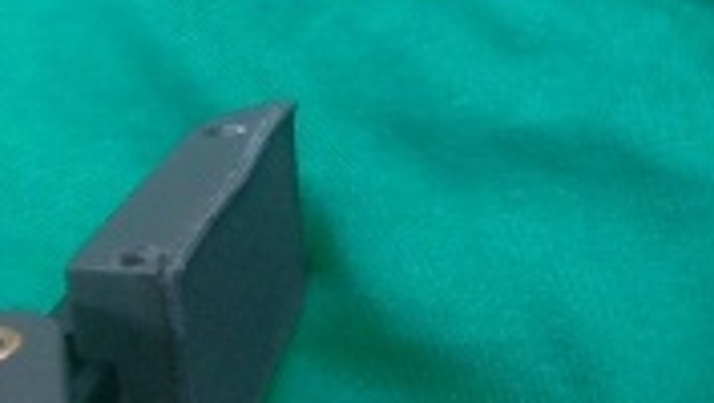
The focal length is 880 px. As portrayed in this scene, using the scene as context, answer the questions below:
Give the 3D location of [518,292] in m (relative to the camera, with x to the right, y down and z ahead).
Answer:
(0.018, 0.010, 0.098)

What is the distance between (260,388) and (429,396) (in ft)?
0.065

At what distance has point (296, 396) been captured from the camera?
10.0 cm

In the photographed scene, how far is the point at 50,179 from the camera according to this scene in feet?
0.389

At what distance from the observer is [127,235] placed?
0.075 m

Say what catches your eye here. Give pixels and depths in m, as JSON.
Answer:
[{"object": "chest fabric", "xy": [518, 90], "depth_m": 0.111}]

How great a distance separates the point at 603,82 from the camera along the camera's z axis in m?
0.110

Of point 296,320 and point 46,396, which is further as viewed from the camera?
point 296,320

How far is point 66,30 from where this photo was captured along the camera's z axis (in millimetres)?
132

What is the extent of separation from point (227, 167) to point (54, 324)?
2.1 cm

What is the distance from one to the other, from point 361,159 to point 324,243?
1.3 cm

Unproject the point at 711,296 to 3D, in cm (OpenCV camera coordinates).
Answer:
(4.0, 1.1, 9.5)

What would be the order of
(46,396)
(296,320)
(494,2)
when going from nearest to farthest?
(46,396) → (296,320) → (494,2)

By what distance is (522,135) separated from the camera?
4.23 inches

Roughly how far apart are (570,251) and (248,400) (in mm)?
39

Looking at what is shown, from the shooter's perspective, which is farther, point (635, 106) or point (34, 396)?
point (635, 106)

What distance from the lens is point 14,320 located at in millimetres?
72

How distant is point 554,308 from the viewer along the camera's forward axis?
0.096m
